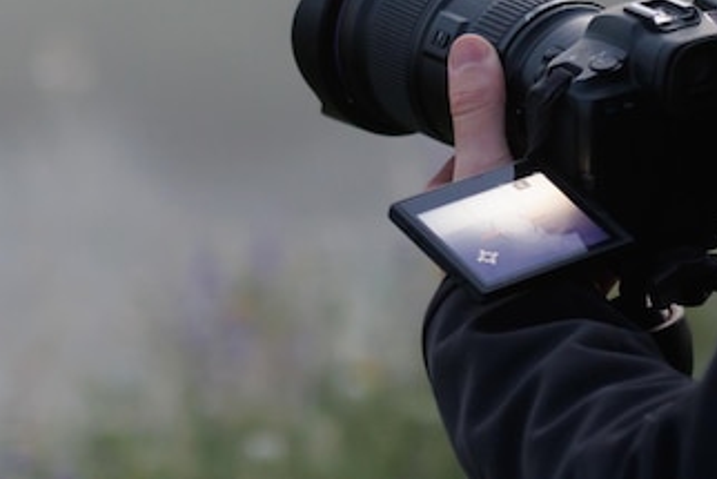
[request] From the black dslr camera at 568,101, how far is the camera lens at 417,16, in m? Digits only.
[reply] 0.18
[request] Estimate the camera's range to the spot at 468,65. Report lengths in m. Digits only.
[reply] 1.09
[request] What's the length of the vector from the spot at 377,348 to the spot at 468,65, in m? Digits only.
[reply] 0.65
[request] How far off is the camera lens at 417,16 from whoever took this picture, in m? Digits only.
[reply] 1.23
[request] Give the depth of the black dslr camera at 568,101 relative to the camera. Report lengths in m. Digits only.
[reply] 1.07
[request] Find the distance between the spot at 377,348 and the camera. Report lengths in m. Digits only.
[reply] 1.71
